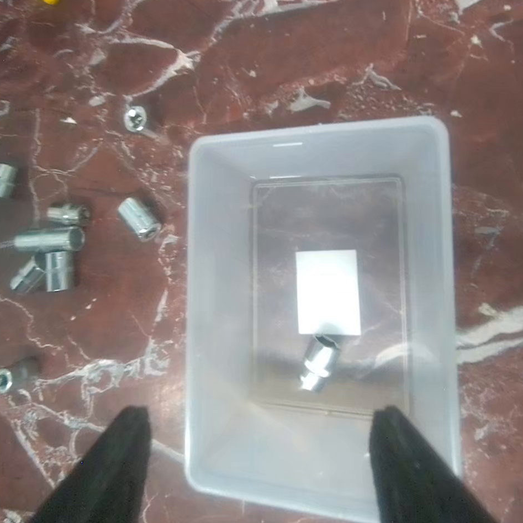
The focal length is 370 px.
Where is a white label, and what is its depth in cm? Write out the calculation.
Pixel: (327, 269)
Opposite edges: (297, 294), (358, 292)
Apparent span = √((358 - 297)² + (294 - 292)²) = 61 px
Actual span ≈ 3.5 cm
Distance = focal length · actual span / apparent span = 370 · 3.5 / 61 = 21.2 cm
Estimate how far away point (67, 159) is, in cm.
28.3
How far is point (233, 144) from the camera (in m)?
0.174
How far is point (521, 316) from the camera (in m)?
0.194
